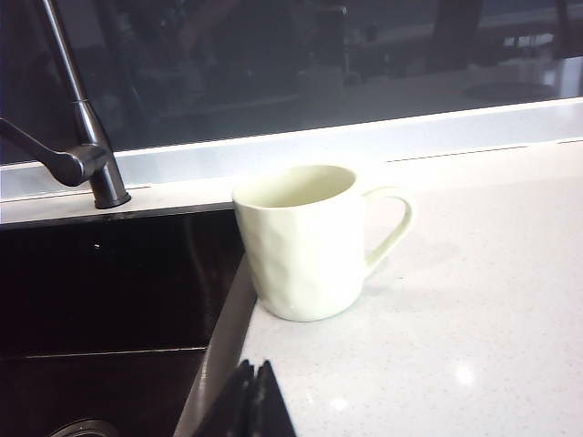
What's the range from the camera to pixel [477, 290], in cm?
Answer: 30.2 centimeters.
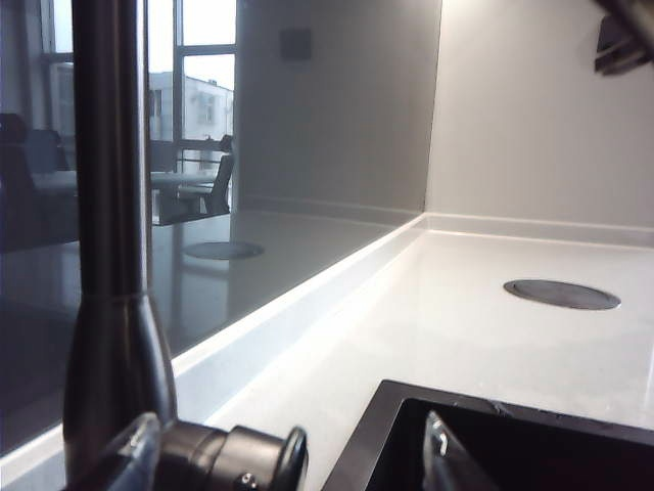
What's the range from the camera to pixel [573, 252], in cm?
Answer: 108.9 centimeters.
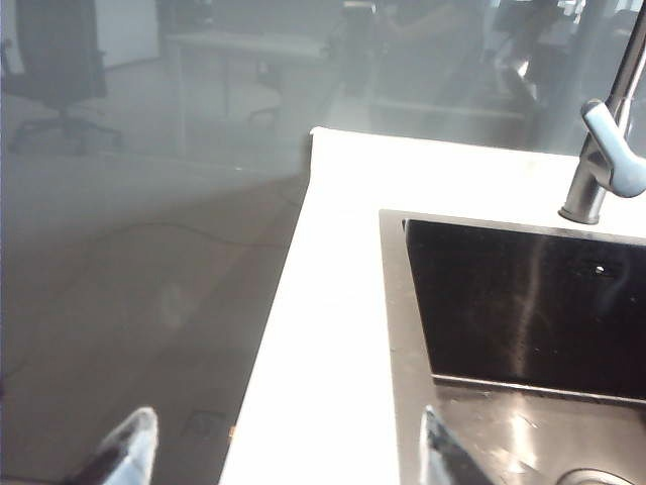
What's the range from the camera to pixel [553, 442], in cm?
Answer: 49.0 centimeters.
